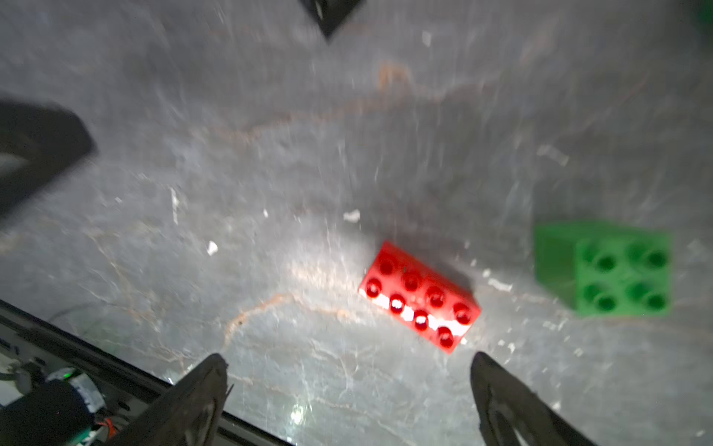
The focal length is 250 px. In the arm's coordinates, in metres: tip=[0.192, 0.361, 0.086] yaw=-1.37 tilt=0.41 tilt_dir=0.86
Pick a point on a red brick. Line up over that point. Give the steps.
Red brick: at (420, 296)
Where the gripper would land: (374, 300)
Offset right in the image: about 0.026 m
Offset up in the image: about 0.005 m
Image right, in the arm's axes = (cos(yaw), sin(yaw)) = (cos(-1.37), sin(-1.37)) = (0.199, -0.980)
Image up, in the arm's axes = (-sin(yaw), cos(yaw)) = (0.980, 0.199)
Move = offset right * image right + offset up * image up = 0.026 * (0.199, -0.980) + 0.005 * (0.980, 0.199) = (0.010, -0.024) m
Target = tip + move = (0.192, 0.361) + (0.010, -0.024) = (0.202, 0.337) m
Length of the move = sqrt(0.010^2 + (-0.024)^2) = 0.026 m
Lined up already (within 0.02 m)? 0.026 >= 0.02, so no
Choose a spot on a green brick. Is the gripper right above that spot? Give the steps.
Green brick: at (613, 266)
Where the gripper would land: (374, 300)
Offset right in the image: about 0.104 m
Offset up in the image: about 0.032 m
Image right, in the arm's axes = (cos(yaw), sin(yaw)) = (cos(-1.37), sin(-1.37)) = (0.199, -0.980)
Image up, in the arm's axes = (-sin(yaw), cos(yaw)) = (0.980, 0.199)
Move = offset right * image right + offset up * image up = 0.104 * (0.199, -0.980) + 0.032 * (0.980, 0.199) = (0.052, -0.096) m
Target = tip + move = (0.192, 0.361) + (0.052, -0.096) = (0.244, 0.265) m
Length of the move = sqrt(0.052^2 + (-0.096)^2) = 0.109 m
Lined up (within 0.02 m)? 0.109 >= 0.02, so no
